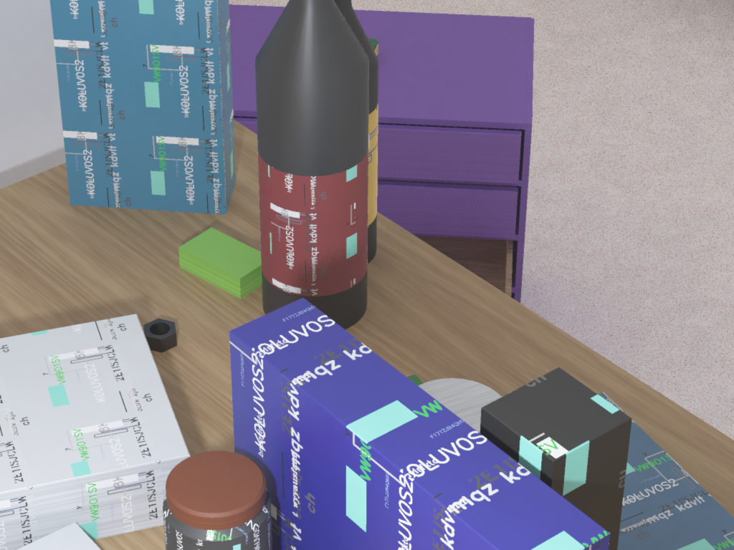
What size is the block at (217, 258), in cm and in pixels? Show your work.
True size ≈ 7.5 cm
Opposite edges: (187, 242), (261, 281)
Size in pixels = √((261 − 187)² + (281 − 242)²) = 84 px
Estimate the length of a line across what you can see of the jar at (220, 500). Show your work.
True size ≈ 7.0 cm
Opposite edges: (164, 500), (270, 500)
Size in pixels = 270 − 164 = 106 px
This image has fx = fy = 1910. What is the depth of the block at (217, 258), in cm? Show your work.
Depth = focal length × true size / size in pixels = 1910 × 7.5 / 84 = 170.5 cm
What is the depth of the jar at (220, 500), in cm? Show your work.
Depth = focal length × true size / size in pixels = 1910 × 7.0 / 106 = 126.1 cm
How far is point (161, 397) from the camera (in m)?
1.411
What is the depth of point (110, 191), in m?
1.720
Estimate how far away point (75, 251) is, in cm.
167.3
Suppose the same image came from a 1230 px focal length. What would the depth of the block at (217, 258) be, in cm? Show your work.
Depth = focal length × true size / size in pixels = 1230 × 7.5 / 84 = 109.8 cm
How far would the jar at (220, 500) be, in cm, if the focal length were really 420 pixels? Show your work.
Depth = focal length × true size / size in pixels = 420 × 7.0 / 106 = 27.7 cm
